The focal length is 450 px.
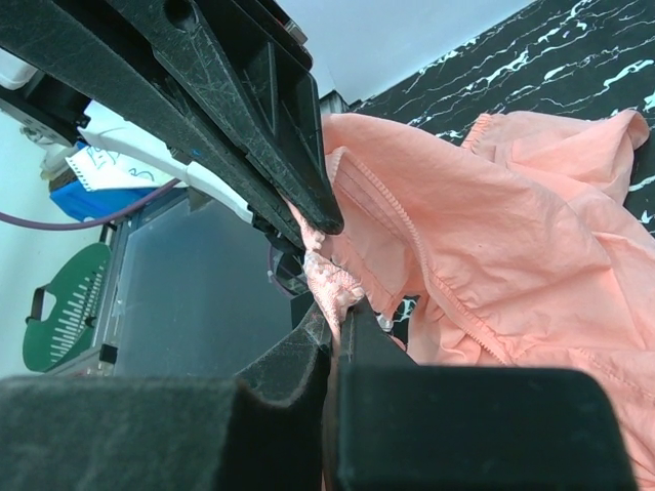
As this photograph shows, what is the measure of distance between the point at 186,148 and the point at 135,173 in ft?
2.385

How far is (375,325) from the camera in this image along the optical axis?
10.9 centimetres

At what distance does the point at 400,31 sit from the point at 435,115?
0.586ft

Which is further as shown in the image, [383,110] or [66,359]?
[66,359]

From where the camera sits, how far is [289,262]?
2.069 feet

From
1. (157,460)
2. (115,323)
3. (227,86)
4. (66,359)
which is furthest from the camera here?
(66,359)

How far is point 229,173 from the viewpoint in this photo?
0.476 ft

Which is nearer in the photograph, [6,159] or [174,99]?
[174,99]

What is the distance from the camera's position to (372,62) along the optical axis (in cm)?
73.1

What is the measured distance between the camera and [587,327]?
338 millimetres

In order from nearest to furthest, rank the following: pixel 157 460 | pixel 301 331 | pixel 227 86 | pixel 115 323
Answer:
1. pixel 157 460
2. pixel 301 331
3. pixel 227 86
4. pixel 115 323

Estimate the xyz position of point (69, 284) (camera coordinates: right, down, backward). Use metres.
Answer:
(-0.721, 0.110, -1.303)

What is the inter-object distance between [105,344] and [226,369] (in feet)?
0.964

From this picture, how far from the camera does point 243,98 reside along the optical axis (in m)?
0.138

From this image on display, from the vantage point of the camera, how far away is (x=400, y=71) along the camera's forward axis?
2.313 ft

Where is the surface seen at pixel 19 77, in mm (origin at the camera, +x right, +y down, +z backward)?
(-267, -147, -410)

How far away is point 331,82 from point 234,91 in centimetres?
66.7

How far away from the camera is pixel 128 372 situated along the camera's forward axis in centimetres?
74.1

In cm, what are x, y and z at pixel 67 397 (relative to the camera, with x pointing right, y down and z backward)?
(-1.9, 1.1, -3.5)

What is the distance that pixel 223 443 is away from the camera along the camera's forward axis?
0.036 m

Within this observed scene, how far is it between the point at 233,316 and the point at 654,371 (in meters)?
0.520

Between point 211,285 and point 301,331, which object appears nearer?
point 301,331

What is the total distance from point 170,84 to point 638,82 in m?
0.511
